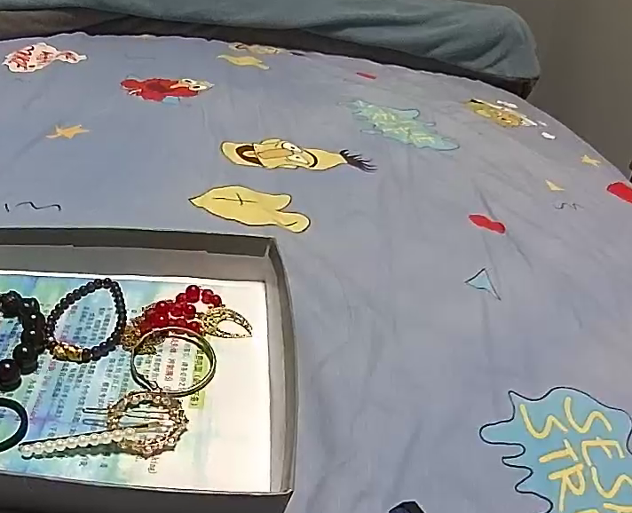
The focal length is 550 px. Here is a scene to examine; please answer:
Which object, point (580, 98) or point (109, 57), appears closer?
point (109, 57)

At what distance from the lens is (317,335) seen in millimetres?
327

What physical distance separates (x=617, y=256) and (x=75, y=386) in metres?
0.54

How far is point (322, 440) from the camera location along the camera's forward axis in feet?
0.85

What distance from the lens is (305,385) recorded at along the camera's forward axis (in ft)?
0.94

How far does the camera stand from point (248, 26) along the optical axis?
42.53 inches

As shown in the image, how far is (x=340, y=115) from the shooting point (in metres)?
0.73

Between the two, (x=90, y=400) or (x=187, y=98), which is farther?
(x=187, y=98)

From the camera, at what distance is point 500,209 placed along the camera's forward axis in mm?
556

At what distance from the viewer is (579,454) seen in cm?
28.3

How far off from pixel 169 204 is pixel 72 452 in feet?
0.84

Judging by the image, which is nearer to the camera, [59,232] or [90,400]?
[90,400]

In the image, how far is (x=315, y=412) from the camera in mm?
273

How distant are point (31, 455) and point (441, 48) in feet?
3.73

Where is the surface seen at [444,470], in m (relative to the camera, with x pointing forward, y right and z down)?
(0.257, 0.069, 0.102)

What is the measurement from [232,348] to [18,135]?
425mm

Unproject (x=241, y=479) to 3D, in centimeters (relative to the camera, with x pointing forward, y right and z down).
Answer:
(23.0, -3.1, 10.0)
